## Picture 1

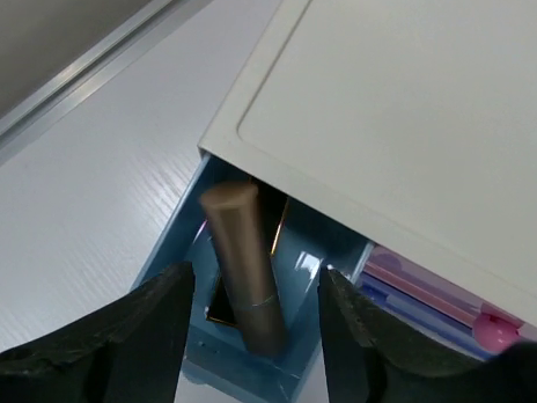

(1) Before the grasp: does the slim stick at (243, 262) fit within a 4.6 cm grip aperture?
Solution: Yes.
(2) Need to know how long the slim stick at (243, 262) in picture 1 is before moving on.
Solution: Approximately 7.6 cm.
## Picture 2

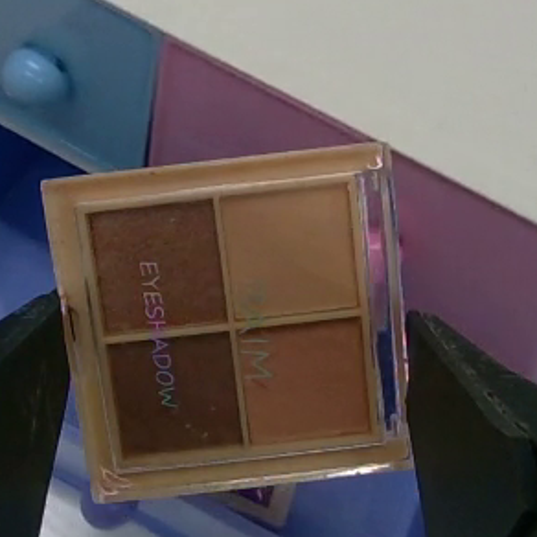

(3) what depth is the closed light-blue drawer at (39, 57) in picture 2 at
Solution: Approximately 21.0 cm.
